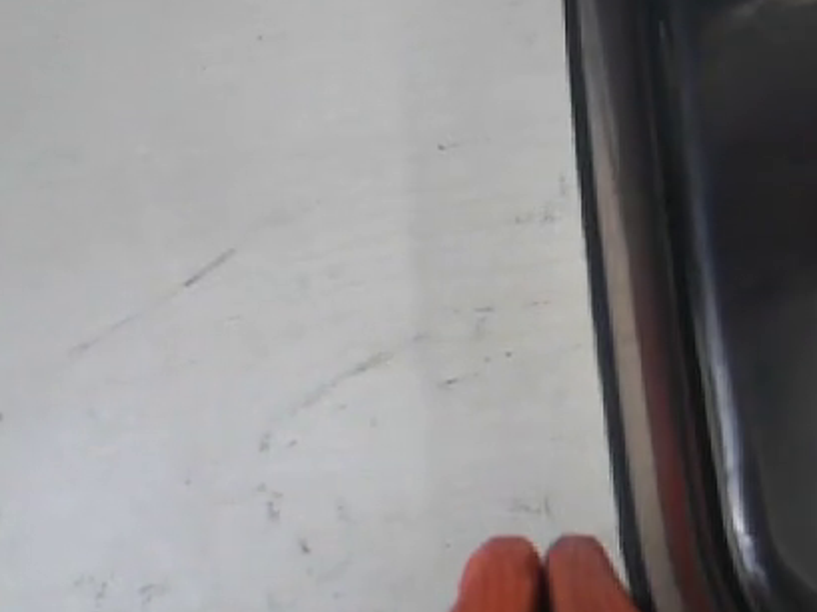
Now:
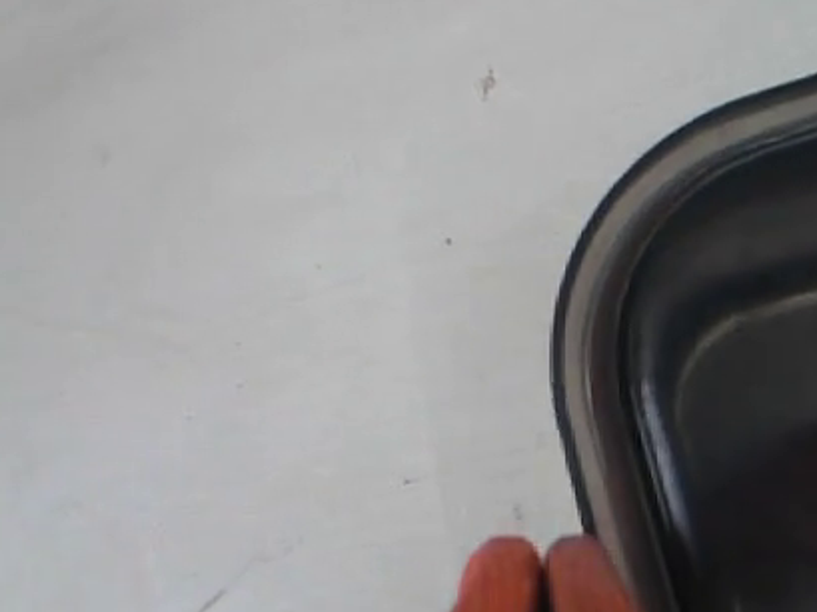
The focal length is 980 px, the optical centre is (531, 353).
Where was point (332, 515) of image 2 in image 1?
[354, 176]
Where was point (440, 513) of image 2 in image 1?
[473, 179]
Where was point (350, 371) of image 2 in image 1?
[380, 24]
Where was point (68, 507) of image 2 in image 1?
[61, 153]
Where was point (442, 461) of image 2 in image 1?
[478, 125]
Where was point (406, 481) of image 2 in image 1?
[437, 144]
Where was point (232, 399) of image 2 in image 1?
[247, 47]
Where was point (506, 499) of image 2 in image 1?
[547, 168]
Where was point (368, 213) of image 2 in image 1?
out of view
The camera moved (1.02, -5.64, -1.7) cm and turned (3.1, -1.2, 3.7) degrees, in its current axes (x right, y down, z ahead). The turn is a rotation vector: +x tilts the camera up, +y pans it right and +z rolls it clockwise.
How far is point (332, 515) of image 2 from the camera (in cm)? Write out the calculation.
In image 1: (354, 176)
Lens distortion: small
Corrected for the turn = (354, 176) rotated by (-3.1, 1.2, -3.7) degrees = (367, 242)
Parallax in y = 242 - 515 = -273 px
Pixels from centre = 242 - 353 = -111 px
Depth = (focal length * move down - pixels from centre * move ahead) / parallax = (980 * (-5.64) - (-111) * (-1.7)) / (-273) = (-5527.2 - 188.7) / (-273) = -5715.9 / (-273) = 20.9 cm
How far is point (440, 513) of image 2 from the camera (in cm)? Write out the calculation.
In image 1: (473, 179)
Lens distortion: small
Corrected for the turn = (473, 179) rotated by (-3.1, 1.2, -3.7) degrees = (485, 237)
Parallax in y = 237 - 513 = -276 px
Pixels from centre = 237 - 353 = -116 px
Depth = (focal length * move down - pixels from centre * move ahead) / parallax = (980 * (-5.64) - (-116) * (-1.7)) / (-276) = (-5527.2 - 197.2) / (-276) = -5724.4 / (-276) = 20.7 cm
